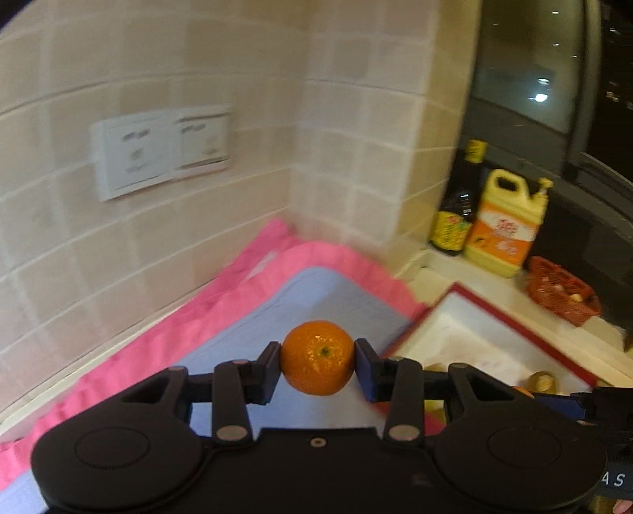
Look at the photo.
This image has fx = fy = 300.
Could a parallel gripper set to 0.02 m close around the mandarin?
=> no
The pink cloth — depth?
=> 0.381 m
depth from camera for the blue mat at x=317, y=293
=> 0.456 m
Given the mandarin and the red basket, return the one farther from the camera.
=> the red basket
